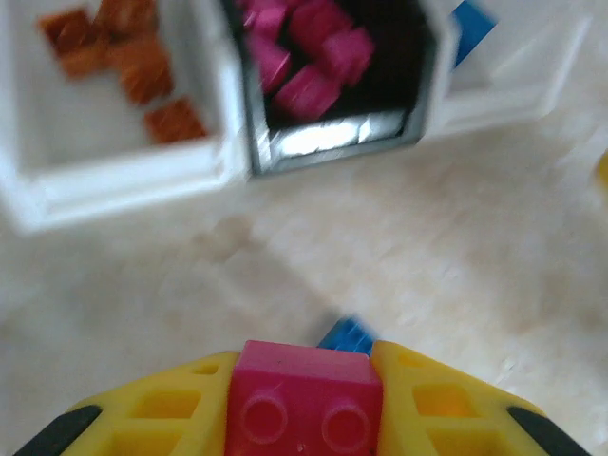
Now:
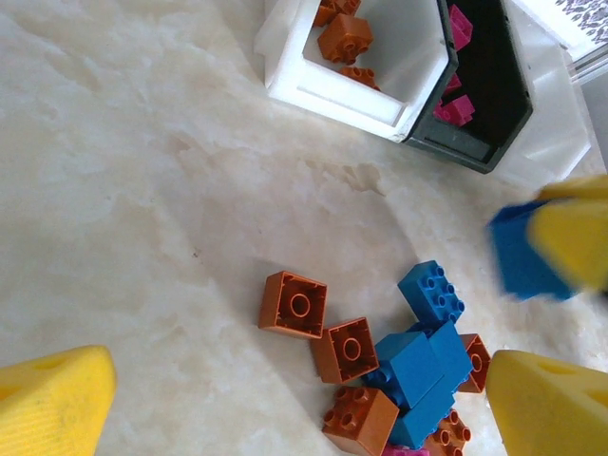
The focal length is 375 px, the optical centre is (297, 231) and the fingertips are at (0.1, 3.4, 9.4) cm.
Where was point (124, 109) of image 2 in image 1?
out of view
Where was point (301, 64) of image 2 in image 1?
[29, 185]
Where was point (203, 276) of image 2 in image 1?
out of view
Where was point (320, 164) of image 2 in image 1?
[157, 253]
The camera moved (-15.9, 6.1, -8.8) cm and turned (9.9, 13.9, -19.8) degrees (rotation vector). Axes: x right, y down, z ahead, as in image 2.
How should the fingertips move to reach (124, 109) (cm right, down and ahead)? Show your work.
Same point in image 1: out of view, so can't triangulate
Depth: about 21.1 cm
Right of the camera = (x - centre x) * depth / focal length = (124 - 297) * 21.1 / 375 = -9.7 cm
Down from the camera = (y - centre y) * depth / focal length = (109 - 231) * 21.1 / 375 = -6.9 cm
Offset = (right, down, depth) - fingertips = (-9.7, -6.9, 21.1) - (0.1, 3.4, 9.4) = (-9.8, -10.3, 11.7) cm
Between the fingers? no
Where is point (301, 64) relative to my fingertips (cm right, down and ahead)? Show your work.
Same point in image 1: (29, 185)
Lens distortion: small
Corrected for the turn = (29, 185) rotated by (-9.9, -13.9, 19.8) degrees = (-97, 123)
Shift in x = -97 - 301 = -398 px
Pixels from centre = -97 - 297 = -394 px
Depth = (focal length * move right - pixels from centre * move ahead) / shift = (375 * (-15.9) - (-394) * (-8.8)) / (-398) = (-5962.5 - 3467.2) / (-398) = -9429.7 / (-398) = 23.7 cm
Right of the camera = (x - centre x) * depth / focal length = (301 - 297) * 23.7 / 375 = 0.3 cm
Down from the camera = (y - centre y) * depth / focal length = (64 - 231) * 23.7 / 375 = -10.6 cm
Offset = (right, down, depth) - fingertips = (0.3, -10.6, 23.7) - (0.1, 3.4, 9.4) = (0.2, -14.0, 14.3) cm
Between the fingers? no
